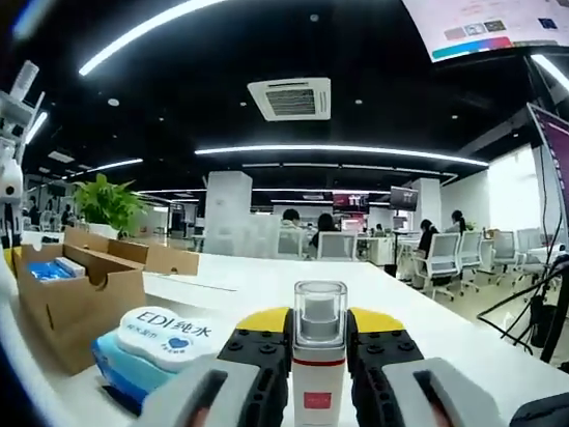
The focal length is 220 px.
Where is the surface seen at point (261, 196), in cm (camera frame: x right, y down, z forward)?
(-52.1, -38.7, 496.8)

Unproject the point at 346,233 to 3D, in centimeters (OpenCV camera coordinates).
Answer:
(69.4, 22.9, 237.5)

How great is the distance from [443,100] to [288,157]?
319.9cm

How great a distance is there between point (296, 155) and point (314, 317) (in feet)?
14.92

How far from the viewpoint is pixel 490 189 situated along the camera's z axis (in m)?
3.16

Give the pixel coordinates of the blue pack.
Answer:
(51, 269)

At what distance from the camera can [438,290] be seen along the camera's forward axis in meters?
2.29

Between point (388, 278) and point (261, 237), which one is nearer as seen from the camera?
point (388, 278)

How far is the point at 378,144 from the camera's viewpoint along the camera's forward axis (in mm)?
3683

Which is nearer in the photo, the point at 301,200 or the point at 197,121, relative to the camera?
the point at 197,121

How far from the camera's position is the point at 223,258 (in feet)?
3.46

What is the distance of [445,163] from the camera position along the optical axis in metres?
3.87

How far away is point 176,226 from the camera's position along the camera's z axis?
5.02m

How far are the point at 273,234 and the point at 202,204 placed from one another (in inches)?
173.40

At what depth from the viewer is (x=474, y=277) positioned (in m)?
2.70

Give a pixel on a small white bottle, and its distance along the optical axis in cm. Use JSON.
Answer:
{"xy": [318, 383], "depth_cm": 9.0}

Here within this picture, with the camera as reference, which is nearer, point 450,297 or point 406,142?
point 450,297

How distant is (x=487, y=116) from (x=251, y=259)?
3.83 meters

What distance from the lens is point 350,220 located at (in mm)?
3522
